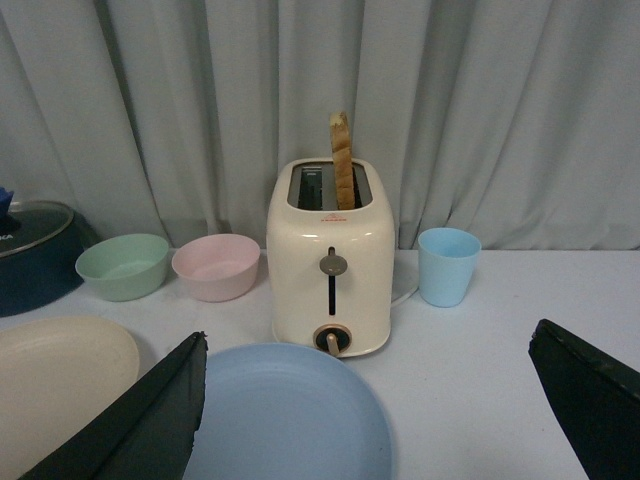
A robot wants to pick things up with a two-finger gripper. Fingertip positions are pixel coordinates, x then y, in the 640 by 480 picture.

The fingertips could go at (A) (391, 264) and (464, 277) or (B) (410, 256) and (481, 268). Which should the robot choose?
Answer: B

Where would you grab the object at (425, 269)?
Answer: [[410, 253], [482, 267]]

